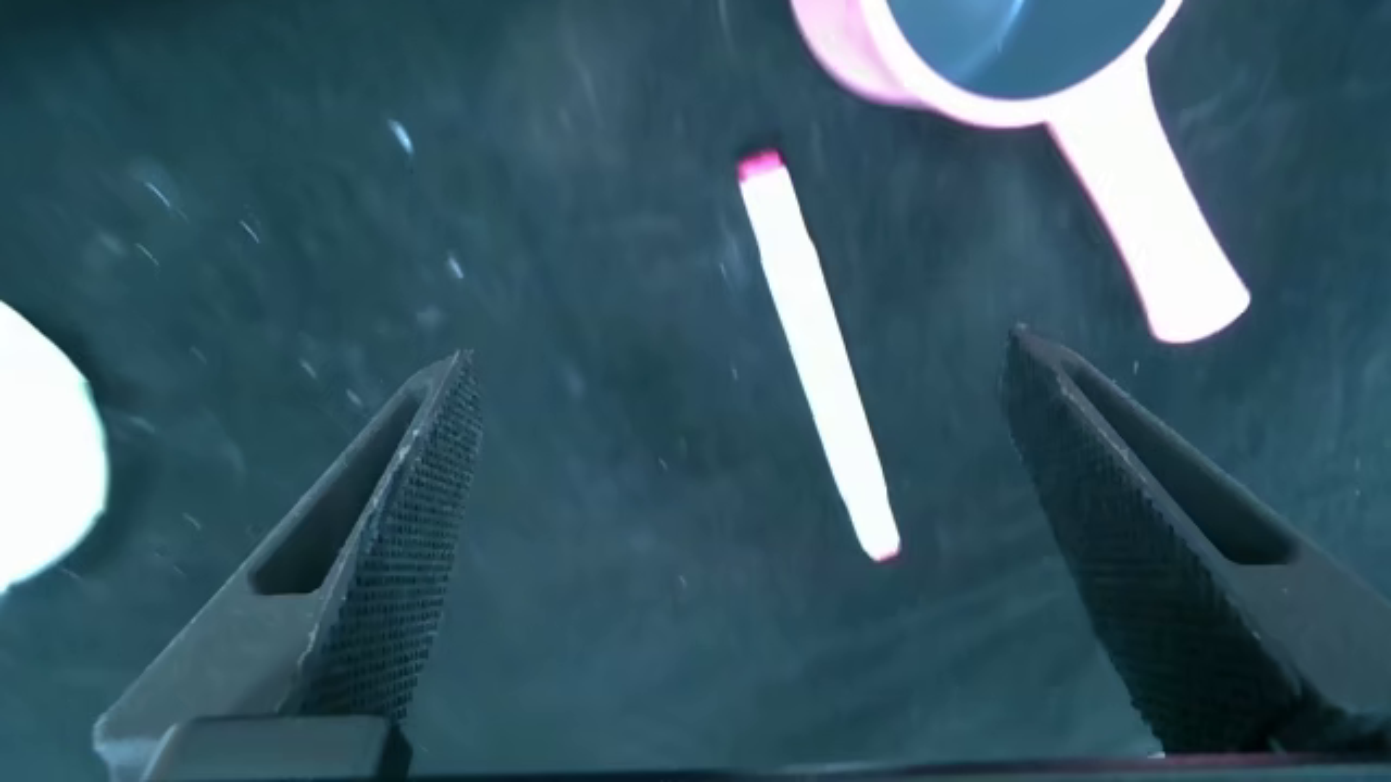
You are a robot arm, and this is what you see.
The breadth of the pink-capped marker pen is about 1.7 centimeters.
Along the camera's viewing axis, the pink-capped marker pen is 22.3 centimeters out.
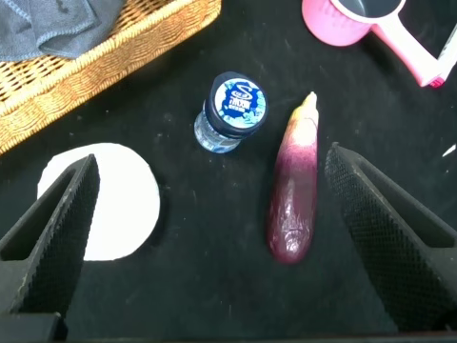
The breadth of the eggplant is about 3.6 centimeters.
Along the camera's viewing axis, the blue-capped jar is 22.8 centimeters out.
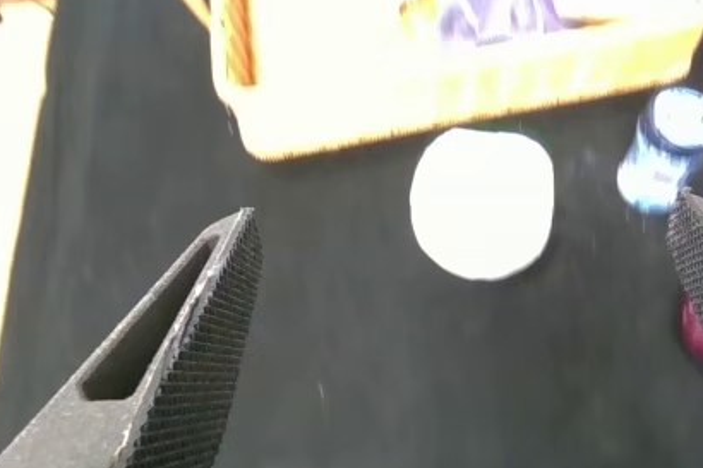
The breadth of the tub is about 10.4 centimeters.
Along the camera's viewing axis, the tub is 40.1 centimeters out.
